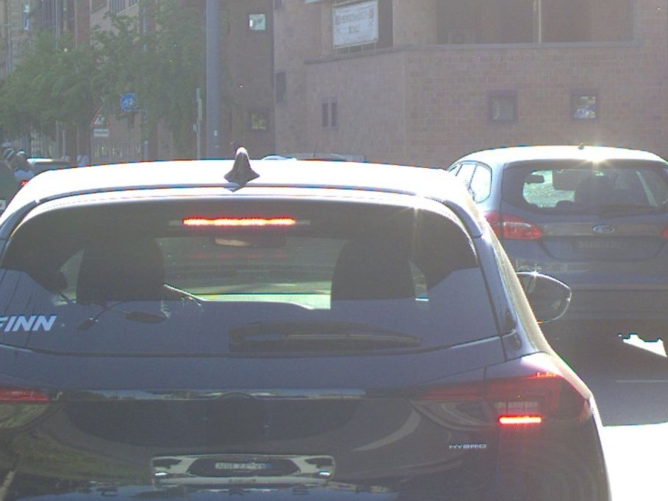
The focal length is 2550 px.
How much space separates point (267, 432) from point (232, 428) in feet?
0.23

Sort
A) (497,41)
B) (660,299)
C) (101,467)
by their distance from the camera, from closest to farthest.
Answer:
(101,467) → (660,299) → (497,41)

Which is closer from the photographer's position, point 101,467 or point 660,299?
point 101,467

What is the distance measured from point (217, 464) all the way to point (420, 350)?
54cm

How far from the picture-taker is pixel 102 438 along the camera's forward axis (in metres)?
5.30

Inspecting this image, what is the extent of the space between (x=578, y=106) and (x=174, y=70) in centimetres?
1297

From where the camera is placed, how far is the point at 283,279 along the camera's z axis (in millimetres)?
5703

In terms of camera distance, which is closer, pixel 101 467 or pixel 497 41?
pixel 101 467

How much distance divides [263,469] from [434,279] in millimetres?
746

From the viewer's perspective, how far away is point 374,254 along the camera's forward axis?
5807 mm

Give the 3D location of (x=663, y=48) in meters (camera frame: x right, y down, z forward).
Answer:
(9.64, -5.85, 74.21)

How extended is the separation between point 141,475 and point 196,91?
72925 millimetres

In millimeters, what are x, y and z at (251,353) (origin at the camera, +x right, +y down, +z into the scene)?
(-173, 215, 5364)

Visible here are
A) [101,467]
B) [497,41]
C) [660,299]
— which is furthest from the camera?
[497,41]

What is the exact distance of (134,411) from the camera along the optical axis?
5355 mm

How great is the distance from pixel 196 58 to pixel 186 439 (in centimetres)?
7351

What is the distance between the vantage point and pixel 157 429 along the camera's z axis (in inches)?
209

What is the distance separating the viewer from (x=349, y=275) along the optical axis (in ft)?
18.1

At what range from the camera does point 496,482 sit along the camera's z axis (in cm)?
536

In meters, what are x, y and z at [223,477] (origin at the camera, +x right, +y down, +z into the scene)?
(-0.23, 0.47, 5.29)

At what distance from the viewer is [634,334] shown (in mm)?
16115

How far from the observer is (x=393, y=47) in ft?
256
